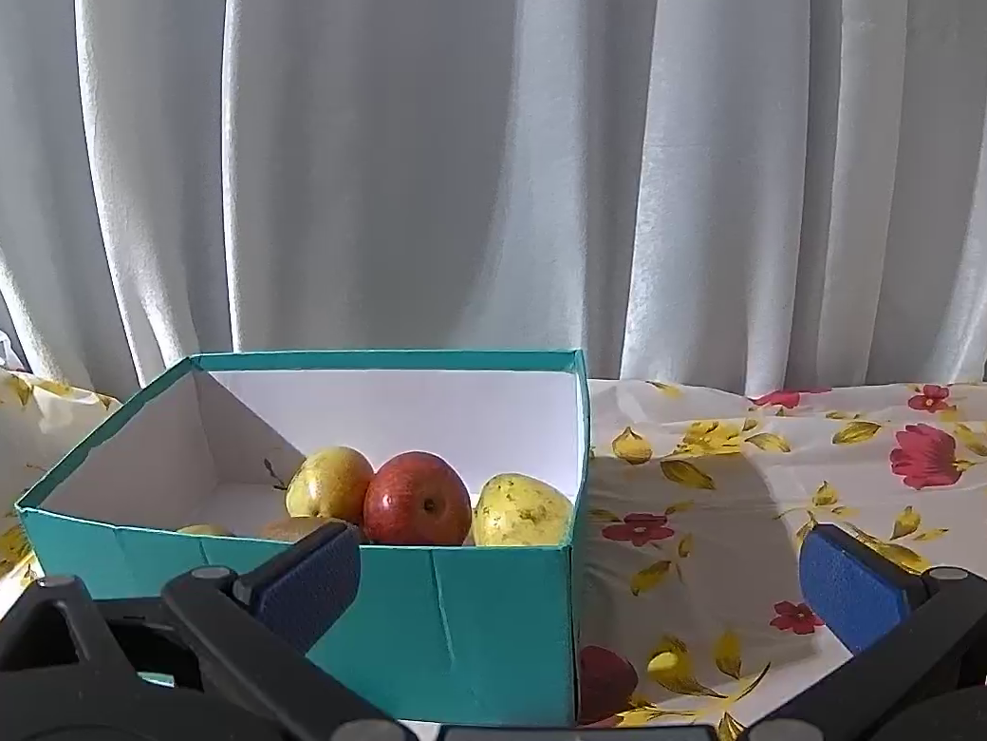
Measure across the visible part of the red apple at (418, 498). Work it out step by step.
True span ≈ 6.2 cm
Edges: (366, 497), (469, 499)
Span in pixels = √((469 - 366)² + (499 - 497)²) = 103 px
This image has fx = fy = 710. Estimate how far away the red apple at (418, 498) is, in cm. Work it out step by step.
Depth = focal length × true span / span in pixels = 710 × 6.2 / 103 = 42.7 cm
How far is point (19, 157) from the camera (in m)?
0.47
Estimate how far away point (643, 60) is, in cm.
53.1
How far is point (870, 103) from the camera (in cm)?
54.2
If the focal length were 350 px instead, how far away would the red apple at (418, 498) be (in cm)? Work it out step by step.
Depth = focal length × true span / span in pixels = 350 × 6.2 / 103 = 21.1 cm
